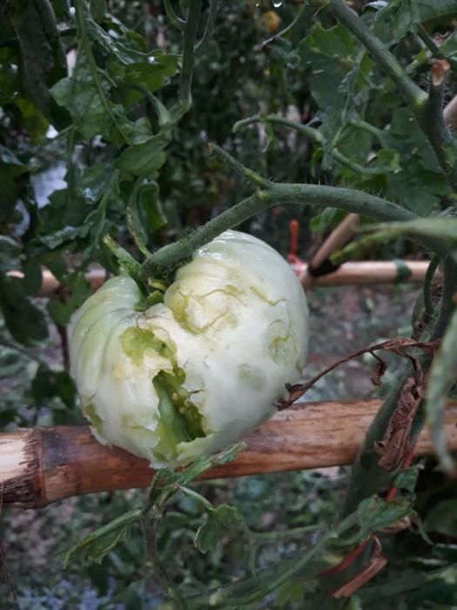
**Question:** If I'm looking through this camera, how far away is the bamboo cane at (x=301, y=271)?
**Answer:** 72.9 cm

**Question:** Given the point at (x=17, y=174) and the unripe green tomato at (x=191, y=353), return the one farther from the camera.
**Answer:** The point at (x=17, y=174)

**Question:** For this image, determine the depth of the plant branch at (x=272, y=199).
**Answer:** 34.4 cm

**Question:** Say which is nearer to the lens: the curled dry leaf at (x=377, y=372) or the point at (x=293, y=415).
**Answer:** The curled dry leaf at (x=377, y=372)

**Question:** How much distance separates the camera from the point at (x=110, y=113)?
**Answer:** 43.2 cm

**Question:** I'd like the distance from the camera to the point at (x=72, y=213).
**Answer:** 48.7 cm

